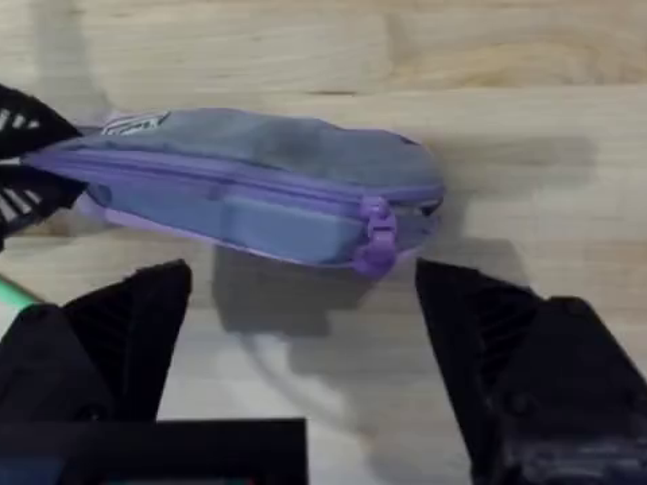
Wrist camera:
[request] 100 millimetres wide hole, the bag at (302, 190) pass or not
(yes/no)
[reply] Yes.
[request] Give an estimate of the overall length of the bag at (302, 190). Reply in plain English.
[reply] At full length, the bag at (302, 190) measures close to 183 millimetres.
[request] How far does the bag at (302, 190) lie from the point of view of this shot? Reply in plain English.
[reply] Relative to the camera, the bag at (302, 190) sits at a depth of 212 millimetres.
